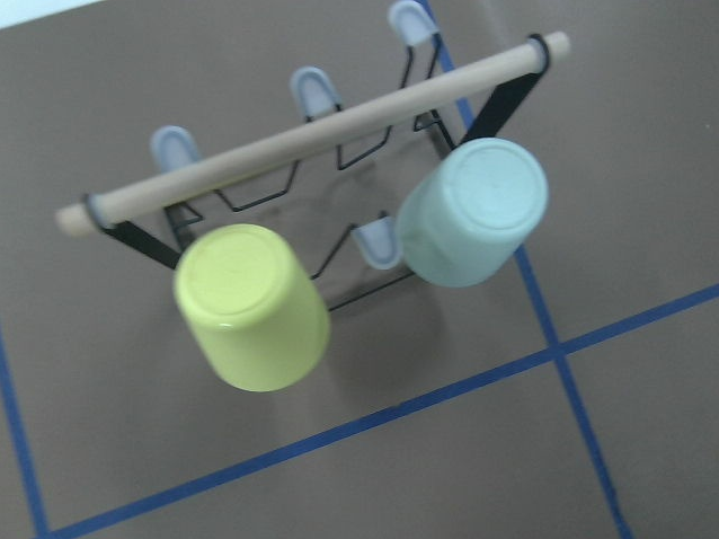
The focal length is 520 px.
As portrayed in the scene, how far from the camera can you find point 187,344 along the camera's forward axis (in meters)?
0.415

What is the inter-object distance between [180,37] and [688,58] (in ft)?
1.488

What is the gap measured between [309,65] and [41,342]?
1.037 ft

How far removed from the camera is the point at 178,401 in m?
0.407

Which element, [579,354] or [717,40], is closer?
[579,354]

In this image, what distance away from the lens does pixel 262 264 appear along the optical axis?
0.856 ft

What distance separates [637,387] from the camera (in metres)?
0.425

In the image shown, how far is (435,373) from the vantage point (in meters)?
0.419

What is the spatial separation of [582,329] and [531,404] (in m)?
0.075

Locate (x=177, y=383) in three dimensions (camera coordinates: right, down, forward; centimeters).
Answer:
(-14.3, 9.0, 41.0)

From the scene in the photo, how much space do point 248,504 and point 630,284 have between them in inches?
14.00

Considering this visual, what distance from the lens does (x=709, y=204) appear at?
452 mm

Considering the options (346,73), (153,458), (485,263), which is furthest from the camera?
(346,73)

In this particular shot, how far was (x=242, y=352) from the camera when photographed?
274 mm

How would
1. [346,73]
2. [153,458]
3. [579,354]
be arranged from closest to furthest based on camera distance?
[153,458] < [579,354] < [346,73]

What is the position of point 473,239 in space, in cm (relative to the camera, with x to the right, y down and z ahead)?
(6.0, -1.6, 27.6)

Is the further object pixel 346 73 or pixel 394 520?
pixel 346 73

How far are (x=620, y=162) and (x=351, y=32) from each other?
0.262 meters

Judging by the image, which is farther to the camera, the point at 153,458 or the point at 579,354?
the point at 579,354

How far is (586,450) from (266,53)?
42.5cm

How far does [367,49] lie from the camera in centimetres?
46.1

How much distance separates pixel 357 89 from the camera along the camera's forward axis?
454 millimetres

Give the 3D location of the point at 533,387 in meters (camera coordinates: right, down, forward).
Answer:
(0.140, 0.095, 0.421)
